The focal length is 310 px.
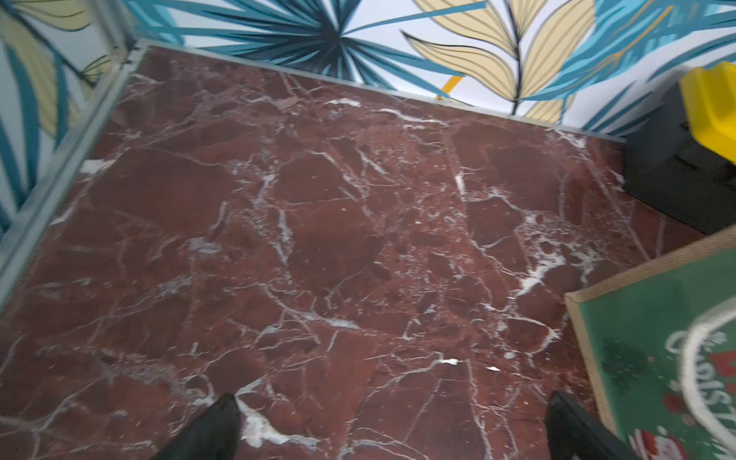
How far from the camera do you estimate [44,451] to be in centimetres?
25.7

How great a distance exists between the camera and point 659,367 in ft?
0.96

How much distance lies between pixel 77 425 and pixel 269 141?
12.68 inches

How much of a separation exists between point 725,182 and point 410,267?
50.8 cm

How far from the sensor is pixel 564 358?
0.37m

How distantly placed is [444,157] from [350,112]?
16.2cm

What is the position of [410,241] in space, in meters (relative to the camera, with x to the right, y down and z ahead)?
(0.057, 0.014, 0.400)

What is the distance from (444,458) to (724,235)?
1.051 feet

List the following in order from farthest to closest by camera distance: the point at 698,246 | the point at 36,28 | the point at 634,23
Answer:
the point at 634,23, the point at 36,28, the point at 698,246

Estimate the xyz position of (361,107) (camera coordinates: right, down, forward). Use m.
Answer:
(-0.009, -0.182, 0.496)

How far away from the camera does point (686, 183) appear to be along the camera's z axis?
1.517 ft

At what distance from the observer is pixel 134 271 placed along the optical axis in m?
0.33

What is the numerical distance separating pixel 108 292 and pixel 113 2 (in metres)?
0.38

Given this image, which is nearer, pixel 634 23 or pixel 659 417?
pixel 659 417

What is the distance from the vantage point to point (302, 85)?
491 mm

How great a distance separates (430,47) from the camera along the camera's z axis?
0.50 meters

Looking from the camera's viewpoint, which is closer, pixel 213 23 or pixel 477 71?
pixel 213 23

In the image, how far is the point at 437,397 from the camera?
0.32 meters

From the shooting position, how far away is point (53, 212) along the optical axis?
0.34 meters

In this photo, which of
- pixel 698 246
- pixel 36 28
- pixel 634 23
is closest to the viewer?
pixel 698 246

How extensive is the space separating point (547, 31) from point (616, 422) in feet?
1.71

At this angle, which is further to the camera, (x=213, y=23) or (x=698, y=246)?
(x=213, y=23)

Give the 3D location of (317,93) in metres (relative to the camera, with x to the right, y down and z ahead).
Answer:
(-0.076, -0.200, 0.491)
